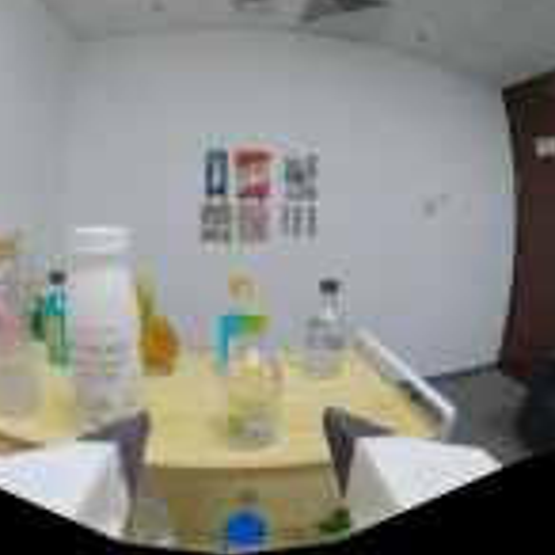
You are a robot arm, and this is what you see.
Question: Is pixel (184,58) further away from the camera than pixel (503,336)?
Answer: No

Question: What's the distance from my viewpoint to pixel (420,245)?
Answer: From where the picture was taken, pixel (420,245) is about 2.20 m away.

Question: Say which is more distant from the camera: pixel (62,401) or pixel (28,385).
Answer: Ranking pixel (62,401) and pixel (28,385) by depth, the farther comes out as pixel (62,401).

Question: Compute the depth of pixel (267,229) in camera coordinates.
Answer: The range from the camera to pixel (267,229) is 2.01 m.

Question: How far is pixel (28,385) from pixel (503,336)?
Answer: From pixel (28,385) to pixel (503,336) it is 3.28 m.

Question: Pixel (442,70) to pixel (62,401), how far?
Answer: A straight line from pixel (442,70) to pixel (62,401) would be 2.96 m long.

Question: Say the depth of pixel (442,70).
Answer: Looking through the camera, pixel (442,70) is about 2.03 m away.

